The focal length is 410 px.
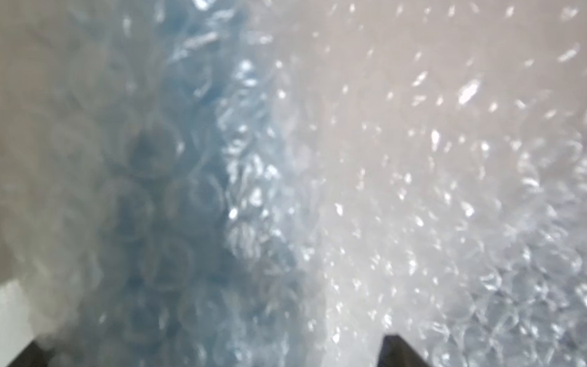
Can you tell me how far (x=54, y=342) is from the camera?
0.353 ft

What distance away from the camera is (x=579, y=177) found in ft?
0.397

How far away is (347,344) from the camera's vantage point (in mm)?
144

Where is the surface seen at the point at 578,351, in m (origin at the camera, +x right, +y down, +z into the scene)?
(0.081, 0.044, 0.146)

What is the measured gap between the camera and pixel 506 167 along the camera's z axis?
120 mm

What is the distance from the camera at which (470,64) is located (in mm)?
103

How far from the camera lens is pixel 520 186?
12.3 cm

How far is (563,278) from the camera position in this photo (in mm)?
137

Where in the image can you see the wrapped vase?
(162, 171)

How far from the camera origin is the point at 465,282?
133 millimetres
